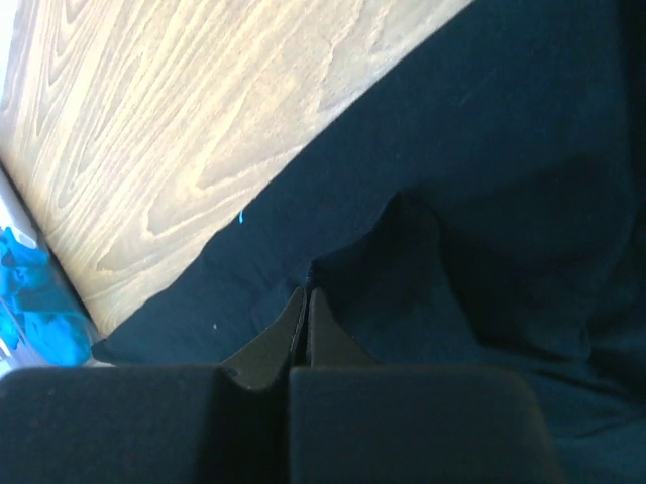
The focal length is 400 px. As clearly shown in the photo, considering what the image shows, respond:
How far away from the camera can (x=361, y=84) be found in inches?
7.09

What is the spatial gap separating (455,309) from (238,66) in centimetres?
17.2

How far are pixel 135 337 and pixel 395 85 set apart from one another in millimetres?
446

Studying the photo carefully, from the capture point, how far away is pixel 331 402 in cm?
3.2

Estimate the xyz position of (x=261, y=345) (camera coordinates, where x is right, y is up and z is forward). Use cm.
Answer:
(-1.5, -2.3, 9.3)

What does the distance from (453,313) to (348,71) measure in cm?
11.9

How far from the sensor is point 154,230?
35.5 cm

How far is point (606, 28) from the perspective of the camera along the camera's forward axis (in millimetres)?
114

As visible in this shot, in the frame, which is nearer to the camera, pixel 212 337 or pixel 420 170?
pixel 420 170

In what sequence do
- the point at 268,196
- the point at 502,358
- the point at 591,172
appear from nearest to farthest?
the point at 591,172 → the point at 502,358 → the point at 268,196

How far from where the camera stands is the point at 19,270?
557 mm

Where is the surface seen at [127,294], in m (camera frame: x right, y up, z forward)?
(-0.228, -0.058, 0.458)

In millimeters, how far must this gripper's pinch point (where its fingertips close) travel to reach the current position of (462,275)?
71

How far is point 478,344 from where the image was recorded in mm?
171

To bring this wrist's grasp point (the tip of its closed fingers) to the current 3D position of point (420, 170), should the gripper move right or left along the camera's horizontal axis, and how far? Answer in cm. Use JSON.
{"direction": "right", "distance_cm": 4.6}

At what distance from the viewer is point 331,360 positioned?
0.271 ft

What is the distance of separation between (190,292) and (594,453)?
0.294 metres

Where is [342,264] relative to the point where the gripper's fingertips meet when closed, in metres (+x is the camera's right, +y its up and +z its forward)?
(0.013, 0.010, 0.029)

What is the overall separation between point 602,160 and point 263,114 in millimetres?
163

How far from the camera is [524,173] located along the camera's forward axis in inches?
5.77

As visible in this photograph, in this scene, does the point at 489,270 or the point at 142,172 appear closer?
the point at 489,270

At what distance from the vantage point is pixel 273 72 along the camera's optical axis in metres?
0.208

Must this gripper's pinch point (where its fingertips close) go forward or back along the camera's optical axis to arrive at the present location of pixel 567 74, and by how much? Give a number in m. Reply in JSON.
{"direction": "back", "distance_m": 0.025}

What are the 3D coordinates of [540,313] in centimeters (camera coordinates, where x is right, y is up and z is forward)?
(8.4, -2.7, 15.4)

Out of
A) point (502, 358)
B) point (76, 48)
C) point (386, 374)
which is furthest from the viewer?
point (76, 48)

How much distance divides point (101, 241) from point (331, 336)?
43.0 cm

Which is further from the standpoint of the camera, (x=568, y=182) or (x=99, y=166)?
(x=99, y=166)
